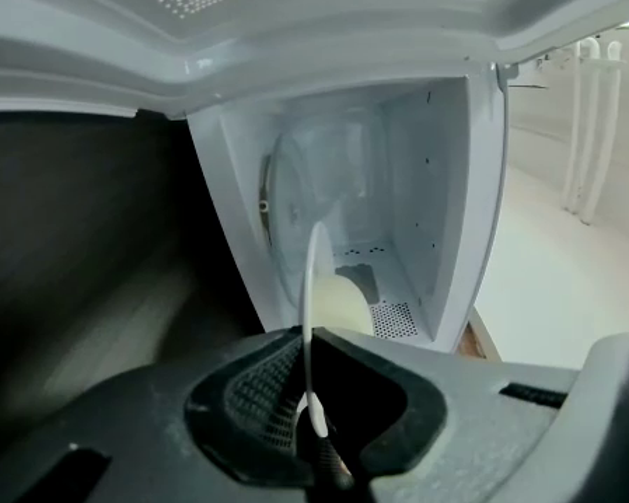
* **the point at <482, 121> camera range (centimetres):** 11.2
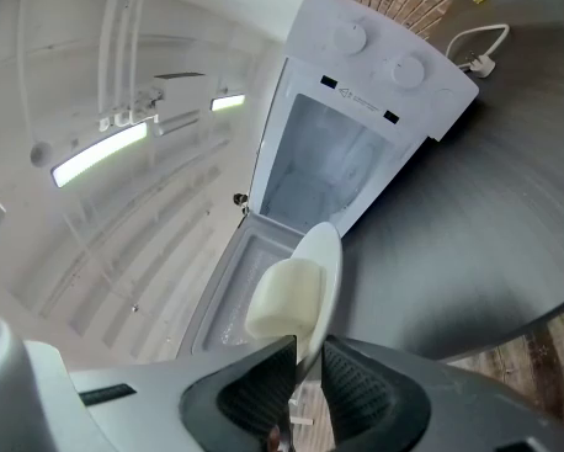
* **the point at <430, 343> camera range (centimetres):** 11.8
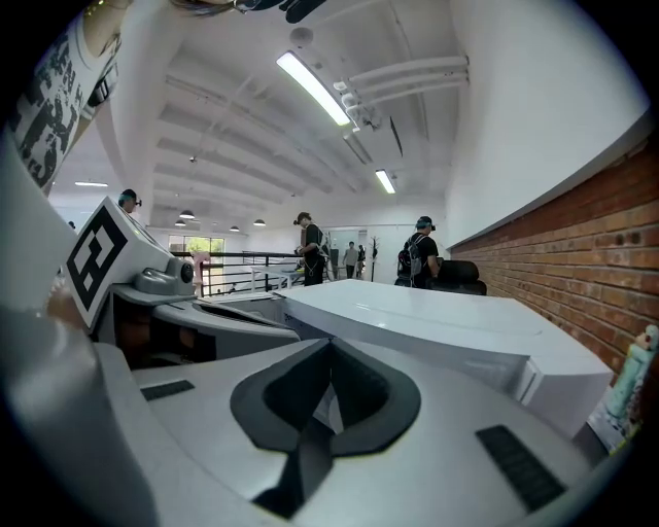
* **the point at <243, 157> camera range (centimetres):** 306.8
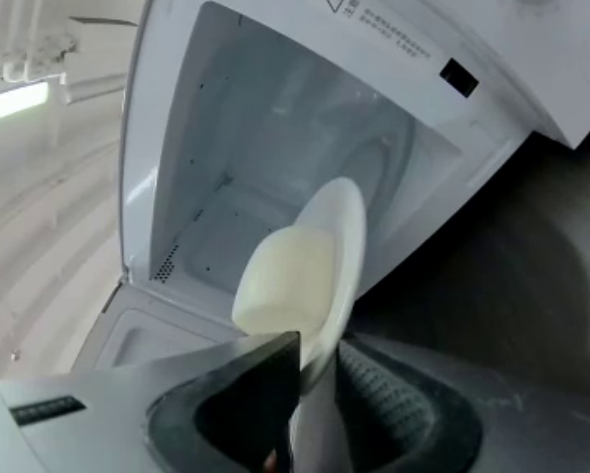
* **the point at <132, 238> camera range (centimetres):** 22.6
